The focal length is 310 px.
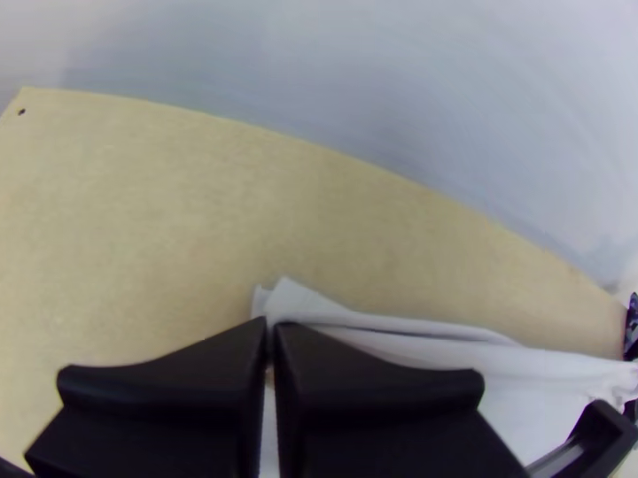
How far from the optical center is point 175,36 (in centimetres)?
18.7

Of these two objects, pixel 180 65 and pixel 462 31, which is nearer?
pixel 462 31

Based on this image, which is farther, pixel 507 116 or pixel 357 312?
pixel 507 116

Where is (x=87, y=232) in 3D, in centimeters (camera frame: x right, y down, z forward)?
(-12.2, -0.4, 12.8)

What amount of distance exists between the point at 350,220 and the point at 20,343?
204 mm

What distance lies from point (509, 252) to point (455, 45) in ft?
0.576

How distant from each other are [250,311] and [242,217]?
51mm

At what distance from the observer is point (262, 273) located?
6.08 inches

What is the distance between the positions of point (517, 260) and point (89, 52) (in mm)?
434

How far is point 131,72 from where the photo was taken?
8.36 inches

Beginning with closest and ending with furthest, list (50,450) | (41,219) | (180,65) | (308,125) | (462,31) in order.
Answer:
(50,450), (41,219), (462,31), (180,65), (308,125)

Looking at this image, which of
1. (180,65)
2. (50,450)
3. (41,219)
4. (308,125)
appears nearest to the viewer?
(50,450)

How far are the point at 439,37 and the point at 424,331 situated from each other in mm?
203

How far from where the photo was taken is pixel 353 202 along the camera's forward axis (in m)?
0.190

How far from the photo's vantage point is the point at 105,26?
0.531 feet

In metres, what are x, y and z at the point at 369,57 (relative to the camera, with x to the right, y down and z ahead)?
(0.045, -0.140, 0.205)

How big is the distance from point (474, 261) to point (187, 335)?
20.1cm

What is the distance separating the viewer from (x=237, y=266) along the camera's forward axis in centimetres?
15.1

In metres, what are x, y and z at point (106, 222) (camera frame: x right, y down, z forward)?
(-0.112, -0.009, 0.134)

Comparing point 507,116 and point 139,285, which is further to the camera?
point 507,116

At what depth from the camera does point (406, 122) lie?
0.260 meters

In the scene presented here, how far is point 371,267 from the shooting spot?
17.8 centimetres

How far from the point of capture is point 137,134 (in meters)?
0.158
